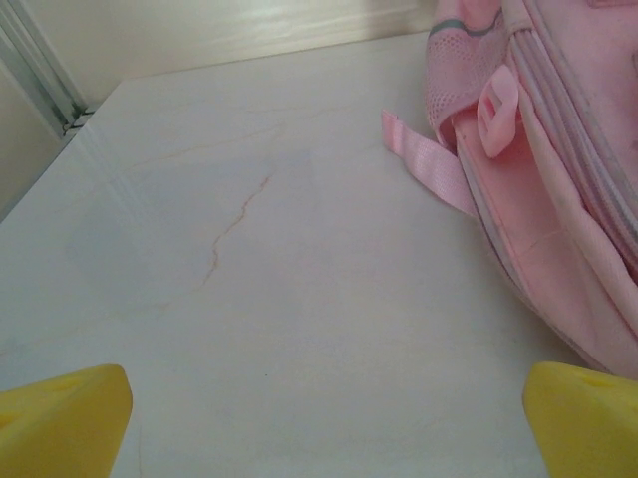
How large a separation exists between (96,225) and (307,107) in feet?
0.612

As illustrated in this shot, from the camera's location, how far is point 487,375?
15.4 cm

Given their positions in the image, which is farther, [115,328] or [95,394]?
[115,328]

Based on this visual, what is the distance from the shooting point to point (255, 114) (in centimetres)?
33.7

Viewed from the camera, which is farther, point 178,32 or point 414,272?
point 178,32

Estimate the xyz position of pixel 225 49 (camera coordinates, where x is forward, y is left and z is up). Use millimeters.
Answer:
(428, 103, 208)

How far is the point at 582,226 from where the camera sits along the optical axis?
4.97 inches

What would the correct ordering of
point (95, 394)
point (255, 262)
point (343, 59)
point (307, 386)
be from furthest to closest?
point (343, 59), point (255, 262), point (307, 386), point (95, 394)

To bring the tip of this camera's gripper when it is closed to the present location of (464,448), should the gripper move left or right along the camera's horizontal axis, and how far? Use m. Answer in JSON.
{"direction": "right", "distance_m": 0.050}

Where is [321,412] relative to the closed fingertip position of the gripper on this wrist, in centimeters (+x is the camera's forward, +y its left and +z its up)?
(6.2, 0.1, -3.5)

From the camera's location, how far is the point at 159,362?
0.184 metres

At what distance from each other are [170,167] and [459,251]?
8.64 inches

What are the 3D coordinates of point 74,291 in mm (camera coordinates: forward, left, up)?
(225, 142, -31)

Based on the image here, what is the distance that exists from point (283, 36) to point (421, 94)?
0.188m

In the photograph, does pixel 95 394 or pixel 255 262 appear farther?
pixel 255 262

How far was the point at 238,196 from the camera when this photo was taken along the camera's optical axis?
0.857 feet

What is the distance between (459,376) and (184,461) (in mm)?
113

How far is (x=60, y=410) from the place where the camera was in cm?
7.2

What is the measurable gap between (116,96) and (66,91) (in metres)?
0.089

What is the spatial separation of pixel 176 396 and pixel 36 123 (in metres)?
0.404

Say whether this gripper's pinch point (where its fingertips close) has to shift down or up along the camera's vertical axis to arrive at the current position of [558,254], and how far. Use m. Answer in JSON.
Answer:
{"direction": "up", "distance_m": 0.029}

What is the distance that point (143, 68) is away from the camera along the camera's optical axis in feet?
1.455

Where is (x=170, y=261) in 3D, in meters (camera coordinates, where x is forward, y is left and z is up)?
(0.229, 0.087, -0.013)

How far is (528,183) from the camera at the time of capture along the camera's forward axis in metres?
0.166

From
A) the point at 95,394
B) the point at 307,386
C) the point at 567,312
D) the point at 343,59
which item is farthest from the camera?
the point at 343,59

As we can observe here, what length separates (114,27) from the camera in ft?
1.356

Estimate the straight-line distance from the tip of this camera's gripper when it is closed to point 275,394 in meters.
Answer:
0.080
